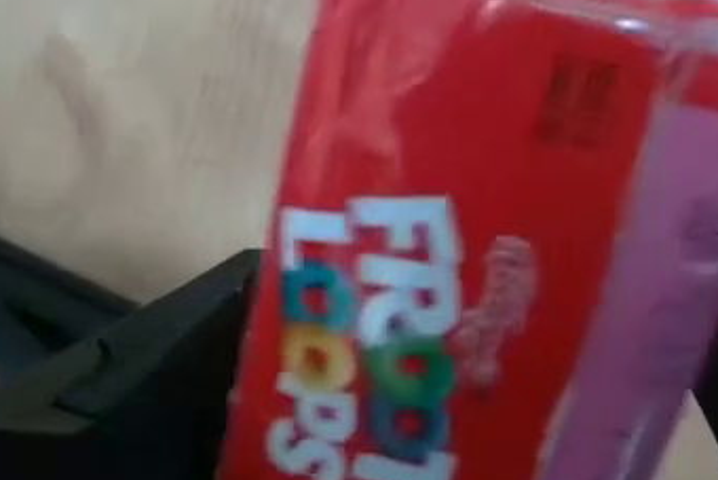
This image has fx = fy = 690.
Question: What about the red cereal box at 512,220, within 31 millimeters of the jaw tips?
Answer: Nope

